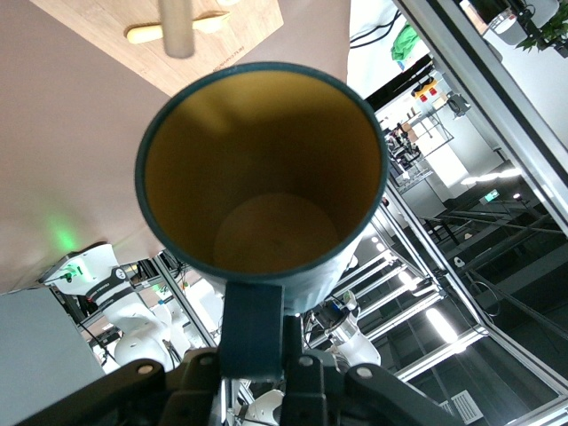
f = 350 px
How distant is pixel (437, 282) from pixel (179, 202)?
(A) 96.5 cm
(B) 172.0 cm

(B)

How far does pixel (366, 130) sit from pixel (147, 103)?
(A) 57.6 cm
(B) 110.2 cm

(A)

Quick one: depth of pixel (273, 97)?
(A) 6.9 cm
(B) 27.1 cm
(C) 3.5 cm
(D) 13.6 cm

(D)

How far does the camera sit from pixel (549, 185)?
(A) 40.5 cm
(B) 58.2 cm

(A)

Tell me how far into the scene pixel (366, 130) sits, measured from the camera.
(A) 24.7 cm
(B) 11.9 cm
(C) 5.7 cm
(D) 51.6 cm

(B)

What's the depth of pixel (437, 282) in this frame?
(A) 115.5 cm
(B) 81.0 cm
(C) 234.6 cm
(D) 164.6 cm

(D)

For this image, determine the depth of pixel (147, 103).
(A) 59.8 cm
(B) 123.6 cm
(C) 29.0 cm
(D) 255.4 cm

(A)

What's the spatial distance between pixel (273, 97) and pixel (549, 185)?
(A) 87.6 cm
(B) 41.7 cm

(B)

